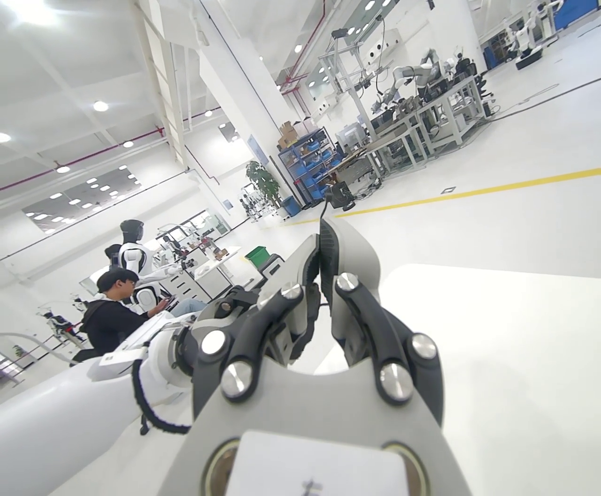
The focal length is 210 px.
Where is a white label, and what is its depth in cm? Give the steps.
Location: (272, 464)
Edge pixels: (234, 463), (403, 463)
Size in the image = 403 - 234 = 169 px
True size ≈ 3.6 cm
Depth = focal length * true size / size in the image = 210 * 3.6 / 169 = 4.5 cm
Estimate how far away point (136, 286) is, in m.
2.141
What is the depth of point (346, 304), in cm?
8.0
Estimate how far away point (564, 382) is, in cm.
22.4
